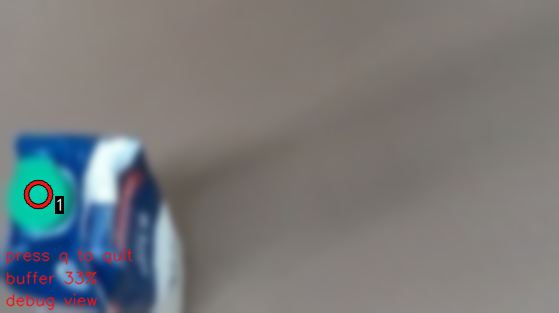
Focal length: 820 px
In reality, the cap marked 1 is 0.033 m wide.
